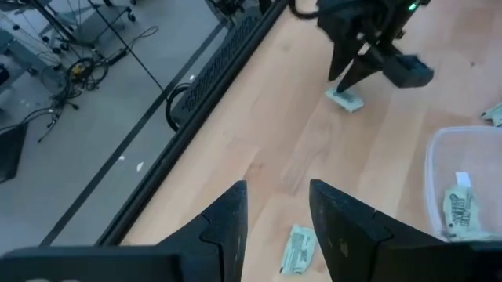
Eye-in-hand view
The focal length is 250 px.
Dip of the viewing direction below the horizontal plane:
55°
